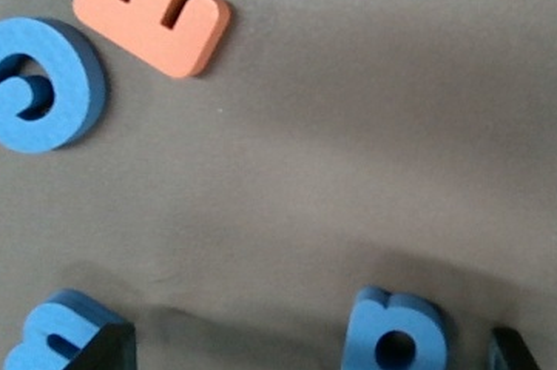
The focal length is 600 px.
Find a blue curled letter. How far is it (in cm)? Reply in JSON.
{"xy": [31, 113], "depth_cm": 14.6}
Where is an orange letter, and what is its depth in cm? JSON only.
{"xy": [172, 33], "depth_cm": 13.2}
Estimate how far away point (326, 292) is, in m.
0.148
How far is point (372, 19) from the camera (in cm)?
13.2
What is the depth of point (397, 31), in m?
0.132
